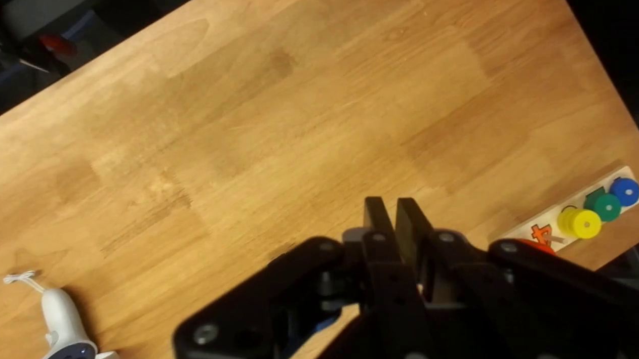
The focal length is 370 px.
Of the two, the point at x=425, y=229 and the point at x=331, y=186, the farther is the point at x=331, y=186.
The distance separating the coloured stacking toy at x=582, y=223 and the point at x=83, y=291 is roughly 63.7 centimeters.
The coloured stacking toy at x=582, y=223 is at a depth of 45.6 centimeters.
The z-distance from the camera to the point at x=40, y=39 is 45.9 centimeters.
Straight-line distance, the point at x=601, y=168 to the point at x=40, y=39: 74.9 centimeters.
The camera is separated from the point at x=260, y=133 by 49.1 centimeters.
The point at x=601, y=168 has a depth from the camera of 51.1 centimeters.
